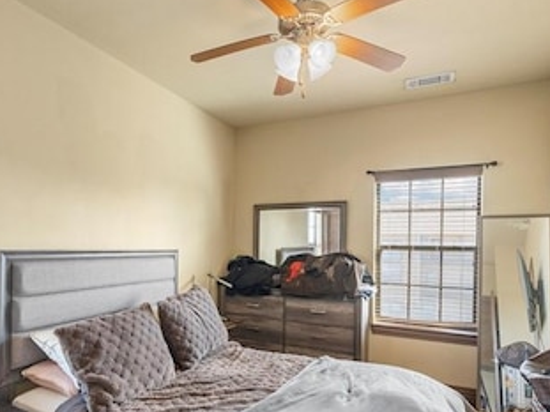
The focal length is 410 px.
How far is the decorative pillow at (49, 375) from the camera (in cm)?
217.6
